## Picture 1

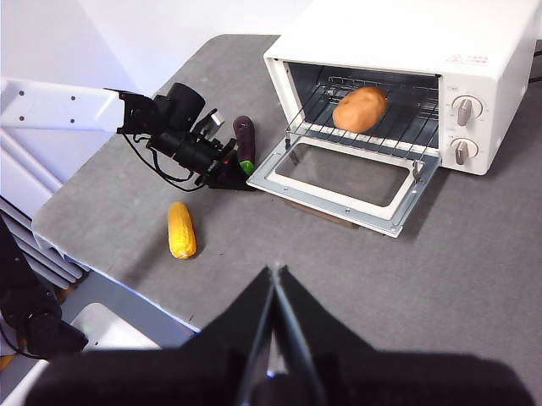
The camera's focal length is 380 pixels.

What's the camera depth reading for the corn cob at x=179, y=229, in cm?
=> 68.3
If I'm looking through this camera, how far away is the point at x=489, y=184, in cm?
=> 59.9
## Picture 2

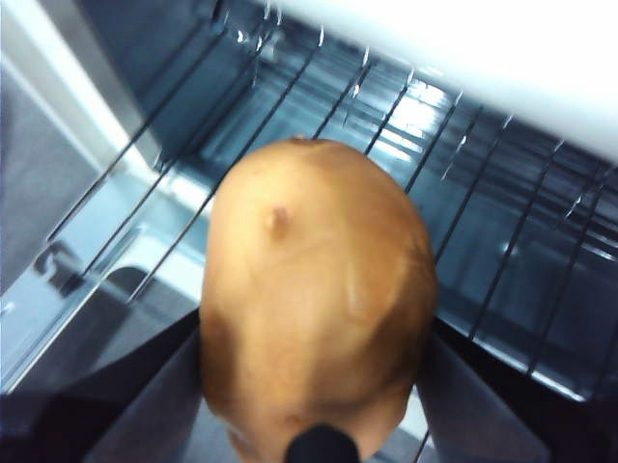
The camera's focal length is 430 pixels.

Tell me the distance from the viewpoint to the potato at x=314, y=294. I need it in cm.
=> 8.3
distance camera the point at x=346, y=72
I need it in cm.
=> 26.4
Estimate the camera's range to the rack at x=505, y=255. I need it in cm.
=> 25.0
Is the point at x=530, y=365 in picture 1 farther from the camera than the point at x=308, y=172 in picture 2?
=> Yes.
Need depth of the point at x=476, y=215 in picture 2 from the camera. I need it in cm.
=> 26.0
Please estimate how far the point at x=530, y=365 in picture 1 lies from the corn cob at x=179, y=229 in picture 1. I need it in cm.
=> 54.3
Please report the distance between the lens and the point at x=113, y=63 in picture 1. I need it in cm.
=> 158.5
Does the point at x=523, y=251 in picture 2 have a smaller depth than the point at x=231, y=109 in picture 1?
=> Yes.
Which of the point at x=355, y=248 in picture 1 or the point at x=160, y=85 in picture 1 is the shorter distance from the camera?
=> point at x=355, y=248 in picture 1
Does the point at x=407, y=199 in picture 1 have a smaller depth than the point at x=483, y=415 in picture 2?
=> No.
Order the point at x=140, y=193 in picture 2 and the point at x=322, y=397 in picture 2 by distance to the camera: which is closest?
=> point at x=322, y=397 in picture 2
